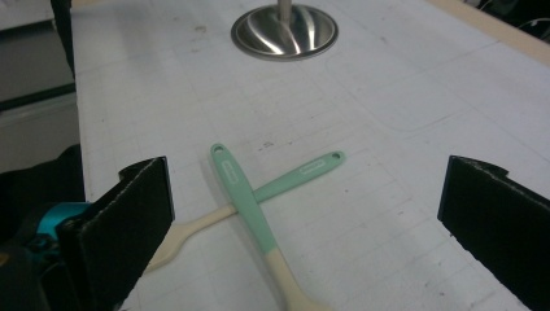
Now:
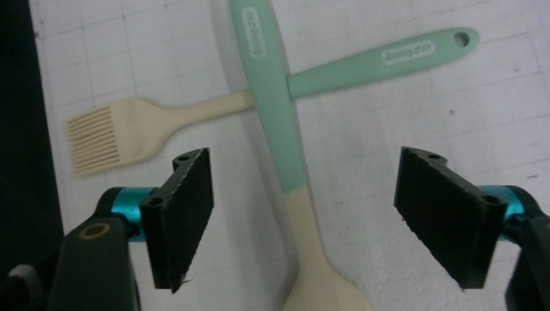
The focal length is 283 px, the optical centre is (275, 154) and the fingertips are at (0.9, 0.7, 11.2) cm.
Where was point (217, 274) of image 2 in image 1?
out of view
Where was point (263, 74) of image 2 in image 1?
[239, 191]
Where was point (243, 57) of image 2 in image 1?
[225, 185]
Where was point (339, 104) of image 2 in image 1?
[285, 200]
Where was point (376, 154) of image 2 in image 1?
[314, 222]
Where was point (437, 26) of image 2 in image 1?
[323, 153]
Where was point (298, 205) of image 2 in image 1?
[275, 260]
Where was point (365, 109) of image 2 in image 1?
[300, 200]
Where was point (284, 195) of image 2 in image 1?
[265, 255]
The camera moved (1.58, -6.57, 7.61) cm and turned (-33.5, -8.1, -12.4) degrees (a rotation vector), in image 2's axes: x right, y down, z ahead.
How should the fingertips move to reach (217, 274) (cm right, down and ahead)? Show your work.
Match in image 1: out of view, so can't triangulate
Depth by eye: about 13.4 cm
Right of the camera = (x - centre x) * depth / focal length = (217 - 275) * 13.4 / 283 = -2.7 cm
Down from the camera = (y - centre y) * depth / focal length = (274 - 154) * 13.4 / 283 = 5.7 cm
From the fingertips = (right, down, depth) - fingertips = (-2.7, 5.7, 13.4) - (0.9, 0.7, 11.2) = (-3.6, 5.0, 2.2) cm
Would closing now pinch that exact spot? no
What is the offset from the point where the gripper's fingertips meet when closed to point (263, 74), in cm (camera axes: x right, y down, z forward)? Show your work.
Match in image 1: (239, 191)
Lens distortion: small
Without the rotation = (239, 191) rotated by (33.5, 8.1, 12.4) degrees = (290, 12)
Shift in y = 12 - 74 = -62 px
Pixels from centre = 12 - 154 = -142 px
Depth = (focal length * move down - pixels from centre * move ahead) / shift = (283 * (-6.57) - (-142) * 7.61) / (-62) = (-1859.31 - (-1080.62)) / (-62) = -778.69 / (-62) = 12.6 cm
Right of the camera = (x - centre x) * depth / focal length = (263 - 275) * 12.6 / 283 = -0.5 cm
Down from the camera = (y - centre y) * depth / focal length = (74 - 154) * 12.6 / 283 = -3.6 cm
From the fingertips = (right, down, depth) - fingertips = (-0.5, -3.6, 12.6) - (0.9, 0.7, 11.2) = (-1.4, -4.3, 1.4) cm
Would closing now pinch that exact spot? no
